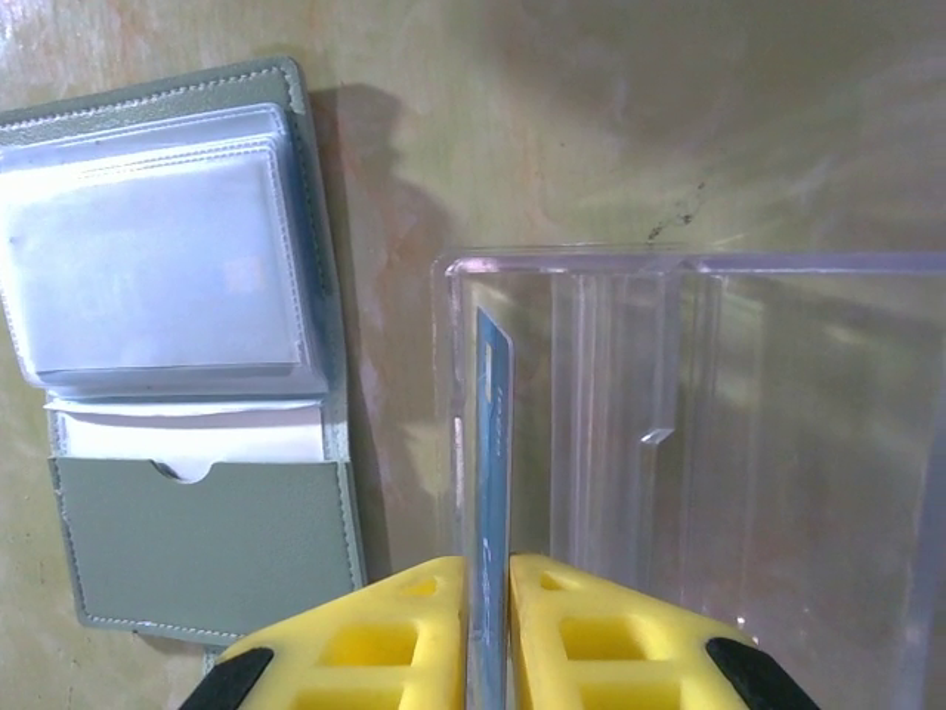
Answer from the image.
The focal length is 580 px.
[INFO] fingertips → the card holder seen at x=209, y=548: 11 centimeters
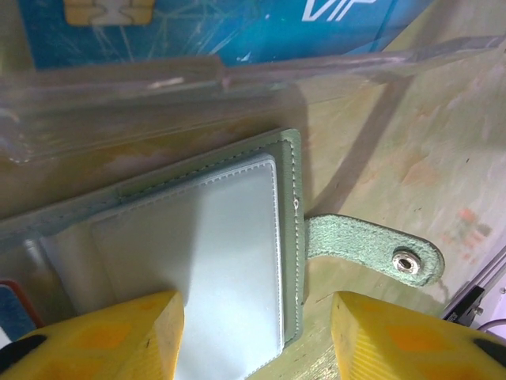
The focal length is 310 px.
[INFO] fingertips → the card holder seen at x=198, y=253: 2 centimeters
